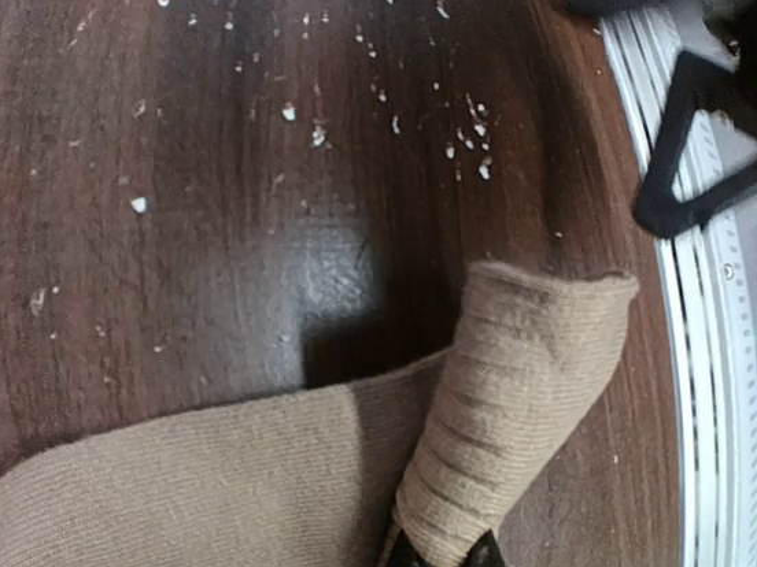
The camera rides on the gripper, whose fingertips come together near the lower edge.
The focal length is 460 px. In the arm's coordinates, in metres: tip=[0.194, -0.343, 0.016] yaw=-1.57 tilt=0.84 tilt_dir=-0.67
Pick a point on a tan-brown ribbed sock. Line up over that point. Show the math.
Tan-brown ribbed sock: at (233, 514)
Spot straight below the gripper: (412, 533)
Gap right in the image: about -0.044 m
Gap up in the image: about 0.009 m
Image right, in the arm's axes = (cos(yaw), sin(yaw)) = (cos(-1.57), sin(-1.57)) = (0.001, -1.000)
Image up, in the arm's axes = (-sin(yaw), cos(yaw)) = (1.000, 0.001)
Move = gap right * image right + gap up * image up = -0.044 * (0.001, -1.000) + 0.009 * (1.000, 0.001) = (0.009, 0.044) m
Goal = tip + move = (0.194, -0.343) + (0.009, 0.044) = (0.203, -0.299) m
Length of the move = sqrt(0.009^2 + 0.044^2) = 0.045 m
Lined up already (within 0.02 m)? 0.045 >= 0.02, so no
